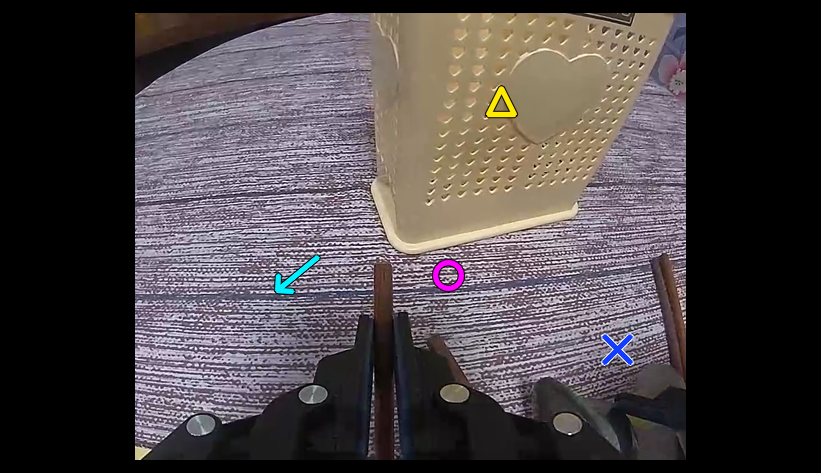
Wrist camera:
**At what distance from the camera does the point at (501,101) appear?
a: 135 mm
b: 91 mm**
a

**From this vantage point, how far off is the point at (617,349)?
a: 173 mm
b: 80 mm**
a

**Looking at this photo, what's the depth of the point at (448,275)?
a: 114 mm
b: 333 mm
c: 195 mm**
c

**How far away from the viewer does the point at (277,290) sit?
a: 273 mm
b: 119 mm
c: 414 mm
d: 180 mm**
d

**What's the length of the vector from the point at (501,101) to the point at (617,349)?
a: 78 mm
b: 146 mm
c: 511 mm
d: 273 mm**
b

